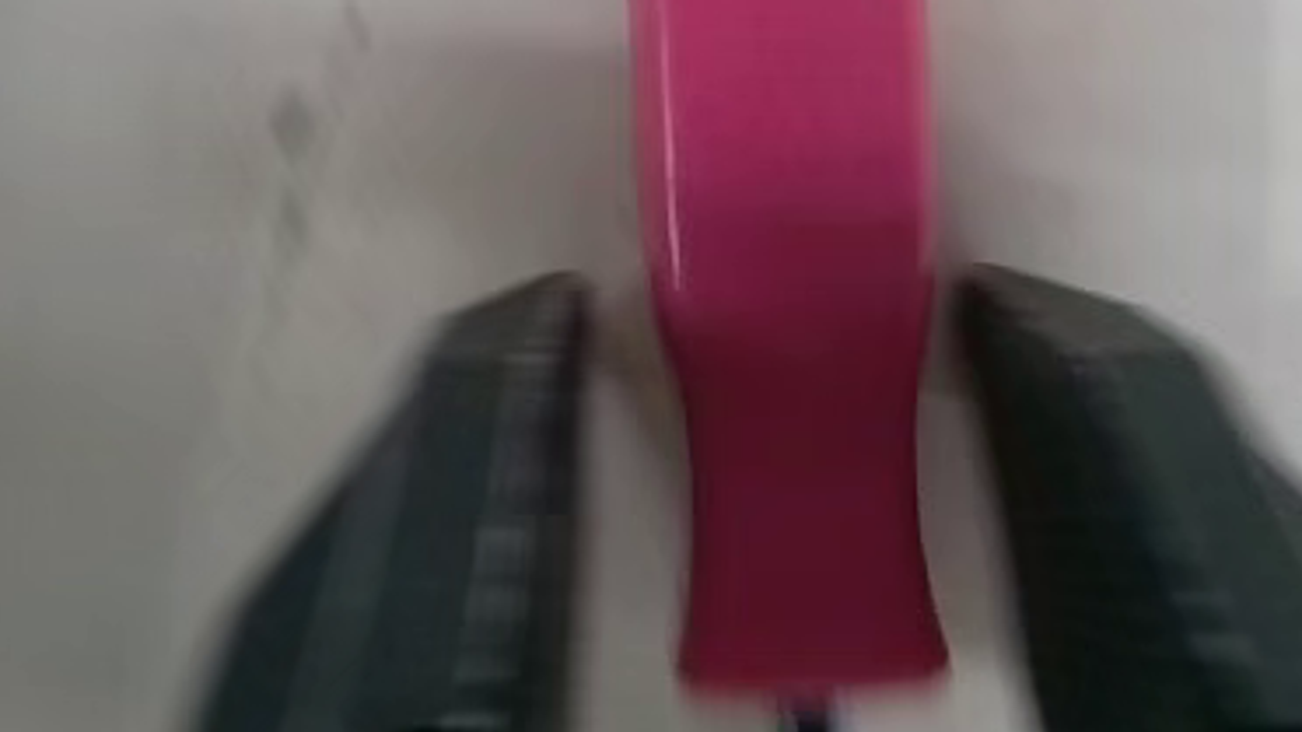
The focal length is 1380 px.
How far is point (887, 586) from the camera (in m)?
0.091
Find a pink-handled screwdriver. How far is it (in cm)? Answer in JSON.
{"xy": [782, 26], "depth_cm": 9.6}
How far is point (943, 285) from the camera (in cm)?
10.2
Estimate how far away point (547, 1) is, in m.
0.106
